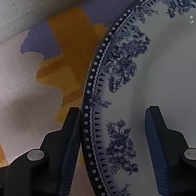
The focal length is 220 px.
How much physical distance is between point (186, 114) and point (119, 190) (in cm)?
5.6

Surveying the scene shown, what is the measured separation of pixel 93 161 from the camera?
0.359ft

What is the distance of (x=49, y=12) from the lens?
0.443 ft

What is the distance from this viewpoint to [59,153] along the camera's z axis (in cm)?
8.6

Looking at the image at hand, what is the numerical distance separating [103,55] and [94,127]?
0.041 meters

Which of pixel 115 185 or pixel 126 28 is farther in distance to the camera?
pixel 126 28

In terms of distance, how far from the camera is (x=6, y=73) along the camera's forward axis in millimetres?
131

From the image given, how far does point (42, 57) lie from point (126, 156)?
76 millimetres

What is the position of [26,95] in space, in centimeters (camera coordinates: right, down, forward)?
(-4.3, 0.0, 13.0)

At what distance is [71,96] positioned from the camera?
0.132 m

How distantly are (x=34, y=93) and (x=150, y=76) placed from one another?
0.069 m

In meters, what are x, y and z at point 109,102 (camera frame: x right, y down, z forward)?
(0.006, 0.002, 0.119)

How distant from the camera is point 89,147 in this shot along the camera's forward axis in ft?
0.364

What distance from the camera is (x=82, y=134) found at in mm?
113

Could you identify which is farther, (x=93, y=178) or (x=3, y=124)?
(x=3, y=124)

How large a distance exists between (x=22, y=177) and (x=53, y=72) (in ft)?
0.247

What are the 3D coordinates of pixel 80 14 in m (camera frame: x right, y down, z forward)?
(-0.012, -0.054, 0.138)

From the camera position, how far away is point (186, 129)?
0.119 metres

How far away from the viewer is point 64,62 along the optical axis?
13.4 centimetres

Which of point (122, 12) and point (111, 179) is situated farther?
point (122, 12)

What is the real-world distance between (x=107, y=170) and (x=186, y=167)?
1.76 inches
